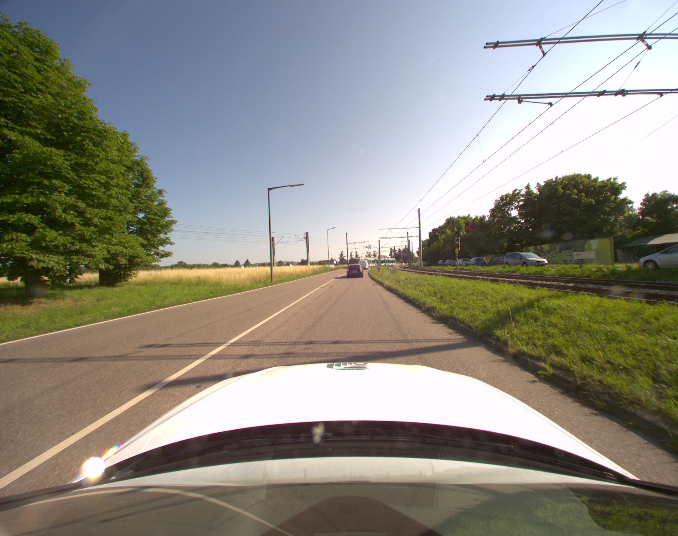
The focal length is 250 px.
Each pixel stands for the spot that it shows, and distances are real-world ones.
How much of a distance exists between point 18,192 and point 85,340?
7.19 metres

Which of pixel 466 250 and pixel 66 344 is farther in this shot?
pixel 466 250

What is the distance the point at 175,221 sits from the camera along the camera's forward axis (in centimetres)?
1761

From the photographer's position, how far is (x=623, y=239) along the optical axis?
130 ft

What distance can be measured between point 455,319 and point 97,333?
8766mm

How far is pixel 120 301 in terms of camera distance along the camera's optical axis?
34.2 ft

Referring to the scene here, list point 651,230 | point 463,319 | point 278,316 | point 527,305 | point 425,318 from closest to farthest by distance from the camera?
point 527,305 < point 463,319 < point 425,318 < point 278,316 < point 651,230

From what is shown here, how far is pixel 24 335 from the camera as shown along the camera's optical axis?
19.9 ft

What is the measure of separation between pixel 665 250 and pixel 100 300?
2810 cm

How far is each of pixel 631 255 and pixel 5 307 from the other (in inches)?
2502

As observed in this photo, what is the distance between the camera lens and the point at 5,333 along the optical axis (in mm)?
6047

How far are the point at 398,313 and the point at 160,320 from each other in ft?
22.8

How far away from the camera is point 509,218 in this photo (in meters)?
45.8

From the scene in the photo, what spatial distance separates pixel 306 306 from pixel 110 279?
15883 mm

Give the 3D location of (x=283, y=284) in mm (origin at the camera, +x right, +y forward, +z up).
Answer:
(-5000, 20902, -1447)

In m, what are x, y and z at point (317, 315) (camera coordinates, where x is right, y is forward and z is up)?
(-0.81, 7.67, -1.45)

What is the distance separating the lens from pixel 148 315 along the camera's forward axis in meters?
8.32

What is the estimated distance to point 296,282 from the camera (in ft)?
72.4

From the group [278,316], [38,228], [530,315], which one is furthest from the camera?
[38,228]

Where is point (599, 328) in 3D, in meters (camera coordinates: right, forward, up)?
(3.70, 3.67, -0.88)

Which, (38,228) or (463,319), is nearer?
(463,319)

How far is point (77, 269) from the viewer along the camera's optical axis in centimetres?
1076

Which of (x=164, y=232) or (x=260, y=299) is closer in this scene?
(x=260, y=299)
